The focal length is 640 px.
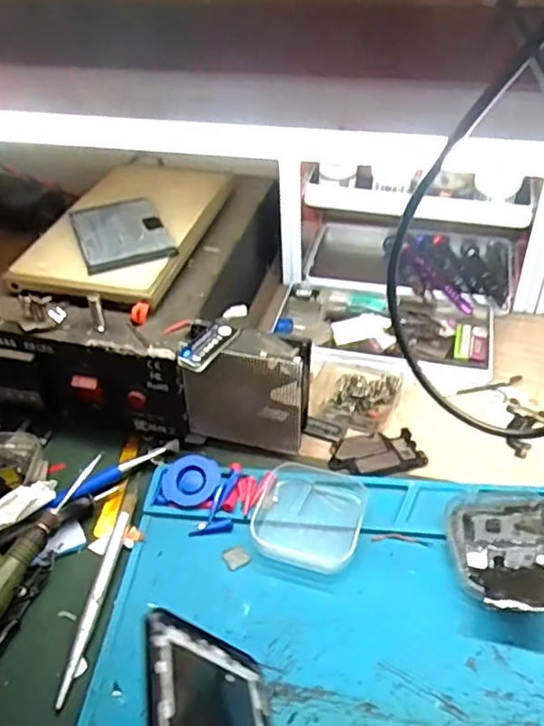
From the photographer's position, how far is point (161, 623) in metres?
0.274

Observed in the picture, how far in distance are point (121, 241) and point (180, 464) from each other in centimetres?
16.2

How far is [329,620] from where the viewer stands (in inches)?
13.86

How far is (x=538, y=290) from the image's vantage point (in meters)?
0.535

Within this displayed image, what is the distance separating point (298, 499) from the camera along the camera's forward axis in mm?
410

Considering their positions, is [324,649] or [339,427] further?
[339,427]

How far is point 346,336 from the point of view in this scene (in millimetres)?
541

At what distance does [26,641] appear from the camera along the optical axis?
0.352 meters

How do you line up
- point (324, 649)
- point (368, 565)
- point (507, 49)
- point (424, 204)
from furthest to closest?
point (424, 204) > point (368, 565) > point (324, 649) > point (507, 49)

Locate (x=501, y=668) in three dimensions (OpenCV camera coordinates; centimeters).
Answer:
(11.8, 15.8, 33.0)

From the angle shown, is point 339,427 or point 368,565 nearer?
point 368,565

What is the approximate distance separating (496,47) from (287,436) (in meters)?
0.267

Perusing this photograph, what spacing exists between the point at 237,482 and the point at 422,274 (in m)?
0.269

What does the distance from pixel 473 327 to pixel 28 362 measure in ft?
1.149

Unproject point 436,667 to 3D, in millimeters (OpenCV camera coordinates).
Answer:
(85, 158, 332)

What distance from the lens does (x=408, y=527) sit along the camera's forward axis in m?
0.394

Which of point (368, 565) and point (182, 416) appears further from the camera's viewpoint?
point (182, 416)

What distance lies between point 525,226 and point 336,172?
15.6cm

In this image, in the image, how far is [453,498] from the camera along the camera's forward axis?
0.399 metres

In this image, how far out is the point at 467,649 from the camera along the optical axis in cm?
33.8

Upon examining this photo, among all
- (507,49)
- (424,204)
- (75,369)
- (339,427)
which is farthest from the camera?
(424,204)

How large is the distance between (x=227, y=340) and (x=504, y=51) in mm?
227

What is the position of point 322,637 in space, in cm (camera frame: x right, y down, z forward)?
(2.7, 14.9, 34.4)
